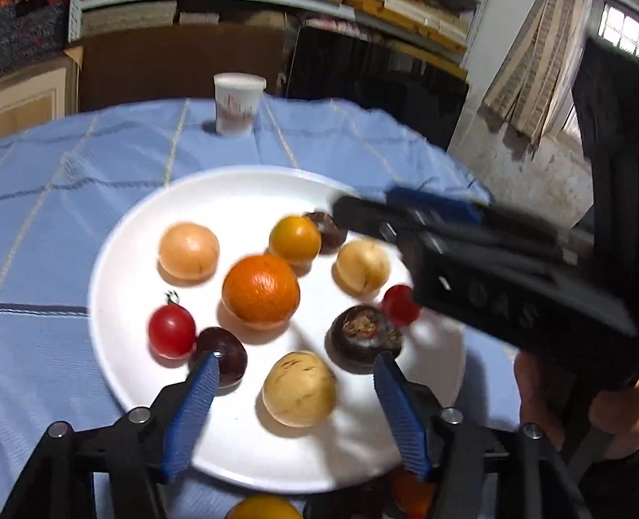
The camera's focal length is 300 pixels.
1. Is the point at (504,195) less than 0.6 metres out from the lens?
Nope.
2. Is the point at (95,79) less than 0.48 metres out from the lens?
Nope.
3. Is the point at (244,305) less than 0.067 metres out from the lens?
Nope.
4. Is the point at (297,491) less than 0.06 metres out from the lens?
Nope.
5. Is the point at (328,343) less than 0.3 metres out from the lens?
Yep.
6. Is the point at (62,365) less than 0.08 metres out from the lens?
Nope.
